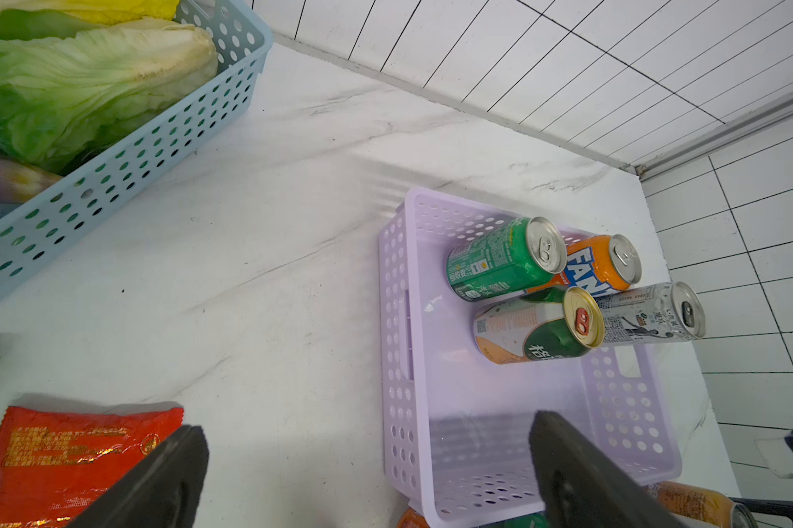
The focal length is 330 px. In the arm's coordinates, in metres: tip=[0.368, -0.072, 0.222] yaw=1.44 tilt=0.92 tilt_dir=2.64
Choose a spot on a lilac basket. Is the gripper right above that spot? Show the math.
Lilac basket: pixel (394, 342)
Where the gripper would land: (242, 402)
Error right in the picture ≈ 0.125 m
Error up in the picture ≈ 0.047 m
Picture right, in the arm's axes = (cos(yaw), sin(yaw)) = (cos(1.44), sin(1.44)) = (0.130, 0.991)
Picture up, in the arm's axes = (-sin(yaw), cos(yaw)) = (-0.991, 0.130)
Move = error right × picture right + error up × picture up = 0.125 × (0.130, 0.991) + 0.047 × (-0.991, 0.130) = (-0.030, 0.130) m
Goal = tip + move = (0.368, -0.072) + (-0.030, 0.130) = (0.338, 0.058) m
Length of the move = √((-0.030)² + 0.130²) = 0.133 m
Lined up (within 0.02 m)? 0.133 ≥ 0.02, so no
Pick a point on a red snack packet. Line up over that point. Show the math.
Red snack packet: pixel (70, 457)
Where the gripper would land: (242, 402)
Error right in the picture ≈ -0.104 m
Error up in the picture ≈ -0.026 m
Picture right, in the arm's axes = (cos(yaw), sin(yaw)) = (cos(1.44), sin(1.44)) = (0.130, 0.991)
Picture up, in the arm's axes = (-sin(yaw), cos(yaw)) = (-0.991, 0.130)
Move = error right × picture right + error up × picture up = -0.104 × (0.130, 0.991) + (-0.026) × (-0.991, 0.130) = (0.012, -0.106) m
Goal = tip + move = (0.368, -0.072) + (0.012, -0.106) = (0.380, -0.178) m
Length of the move = √(0.012² + (-0.106)²) = 0.107 m
Lined up before the move (within 0.02 m)? 0.107 ≥ 0.02, so no
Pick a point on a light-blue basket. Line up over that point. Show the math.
Light-blue basket: pixel (109, 185)
Where the gripper would land: (242, 402)
Error right in the picture ≈ -0.113 m
Error up in the picture ≈ 0.137 m
Picture right, in the arm's axes = (cos(yaw), sin(yaw)) = (cos(1.44), sin(1.44)) = (0.130, 0.991)
Picture up, in the arm's axes = (-sin(yaw), cos(yaw)) = (-0.991, 0.130)
Move = error right × picture right + error up × picture up = -0.113 × (0.130, 0.991) + 0.137 × (-0.991, 0.130) = (-0.150, -0.094) m
Goal = tip + move = (0.368, -0.072) + (-0.150, -0.094) = (0.218, -0.166) m
Length of the move = √((-0.150)² + (-0.094)²) = 0.177 m
Lined up before the move (within 0.02 m)? 0.177 ≥ 0.02, so no
